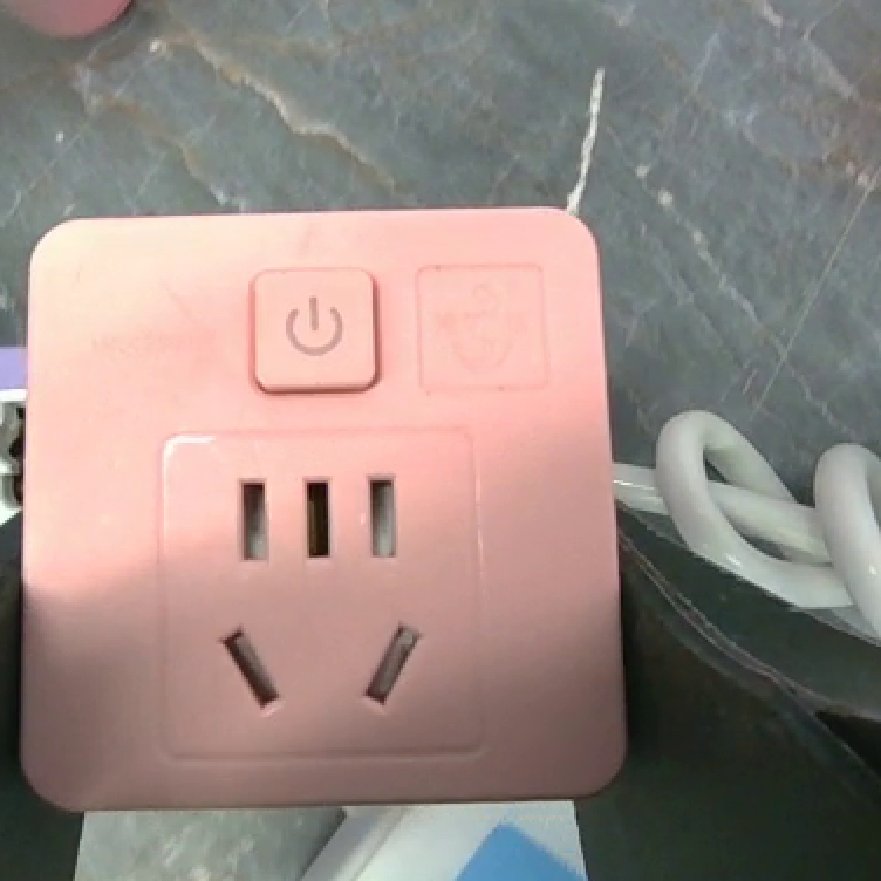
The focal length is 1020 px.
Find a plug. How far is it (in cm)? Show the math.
Location: (324, 530)
Opposite edges: (308, 214), (324, 802)
Span in pixels = sqrt((324 - 308)**2 + (802 - 214)**2) = 588 px
Actual span ~ 5.7 cm
Distance = focal length * actual span / span in pixels = 1020 * 5.7 / 588 = 9.9 cm
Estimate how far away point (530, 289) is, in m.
0.10
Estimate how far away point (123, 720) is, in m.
0.09
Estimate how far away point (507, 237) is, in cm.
10.3
